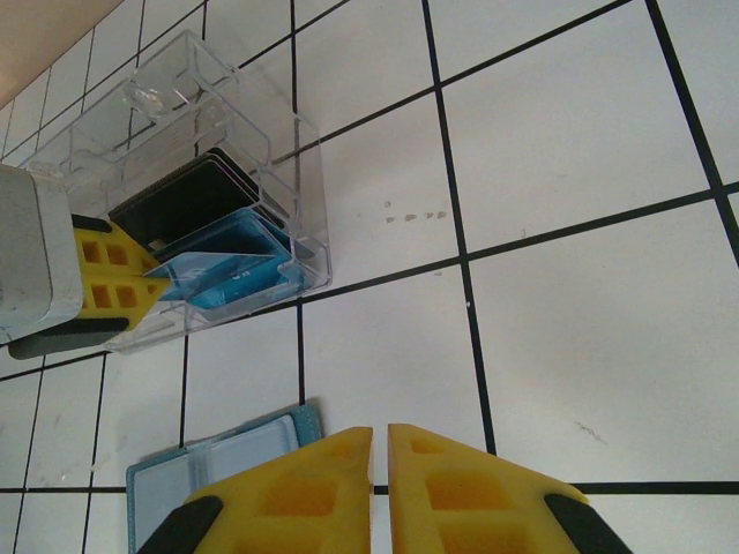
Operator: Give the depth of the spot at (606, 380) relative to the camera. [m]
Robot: Looks like 0.171 metres.
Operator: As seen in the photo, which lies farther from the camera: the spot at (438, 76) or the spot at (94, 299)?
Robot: The farther one is the spot at (438, 76).
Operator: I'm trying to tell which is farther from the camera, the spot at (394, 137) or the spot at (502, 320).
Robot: The spot at (394, 137).
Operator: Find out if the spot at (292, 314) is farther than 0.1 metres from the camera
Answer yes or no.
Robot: yes
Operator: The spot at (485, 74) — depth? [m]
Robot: Its depth is about 0.231 metres.
